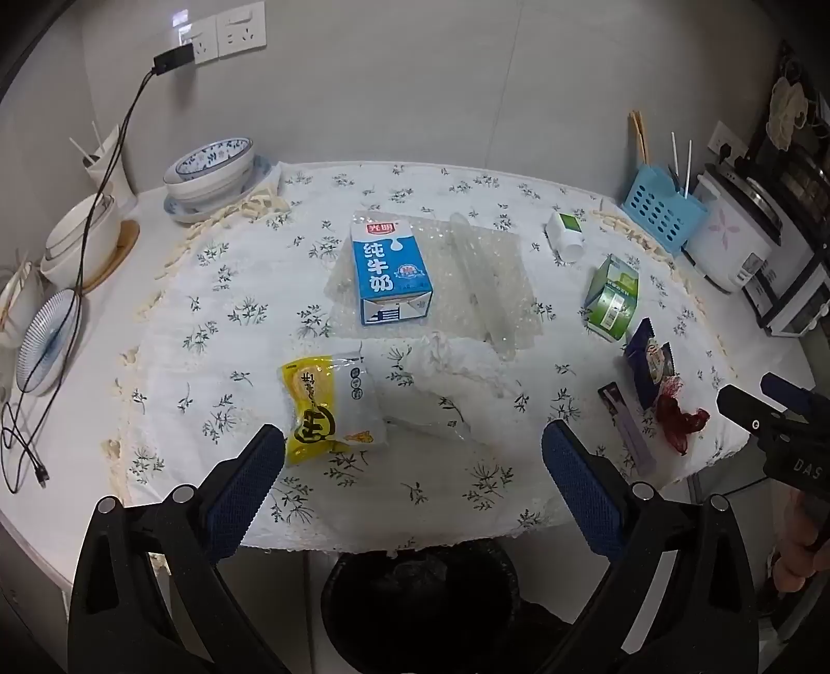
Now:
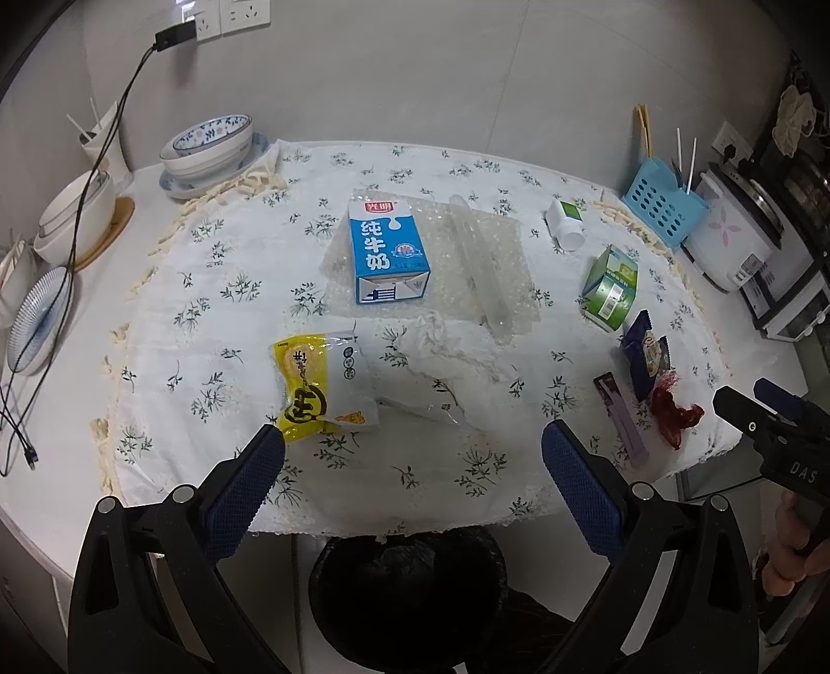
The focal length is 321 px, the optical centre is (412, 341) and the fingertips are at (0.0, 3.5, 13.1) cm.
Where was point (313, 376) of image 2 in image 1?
[321, 397]
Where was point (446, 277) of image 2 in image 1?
[449, 295]
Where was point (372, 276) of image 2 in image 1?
[376, 298]
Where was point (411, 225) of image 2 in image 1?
[412, 245]
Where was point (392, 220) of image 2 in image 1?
[394, 241]
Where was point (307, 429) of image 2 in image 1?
[317, 448]
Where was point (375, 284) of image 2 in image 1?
[380, 305]
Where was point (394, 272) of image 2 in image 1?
[397, 294]
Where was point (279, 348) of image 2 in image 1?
[288, 370]
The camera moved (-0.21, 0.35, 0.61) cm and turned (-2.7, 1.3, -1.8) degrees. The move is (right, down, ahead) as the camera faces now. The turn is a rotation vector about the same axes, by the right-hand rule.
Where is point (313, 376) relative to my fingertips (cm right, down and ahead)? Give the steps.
Same point in image 1: (321, 397)
Lens distortion: small
Corrected for the turn = (321, 397) rotated by (2.7, -1.3, 1.8) degrees = (312, 379)
Parallax in y = 379 − 376 = 3 px, too small to triangulate
Depth by eye ≈ 25.8 cm
Right of the camera ≈ -8.2 cm
Down from the camera ≈ 2.9 cm
From the fingertips = (right, down, depth) − fingertips = (-8.2, 2.9, 25.8) − (0.0, 3.5, 13.1) = (-8.2, -0.6, 12.7) cm
Would the fingertips close on that exact spot? no
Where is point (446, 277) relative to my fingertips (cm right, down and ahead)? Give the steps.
Same point in image 1: (449, 295)
Lens distortion: small
Corrected for the turn = (449, 295) rotated by (2.7, -1.3, 1.8) degrees = (444, 281)
Parallax in y = 281 − 277 = 4 px, too small to triangulate
Depth by eye ≈ 33.6 cm
Right of the camera ≈ 3.7 cm
Down from the camera ≈ -6.9 cm
From the fingertips = (right, down, depth) − fingertips = (3.7, -6.9, 33.6) − (0.0, 3.5, 13.1) = (3.7, -10.4, 20.5) cm
Would the fingertips close on that exact spot? no
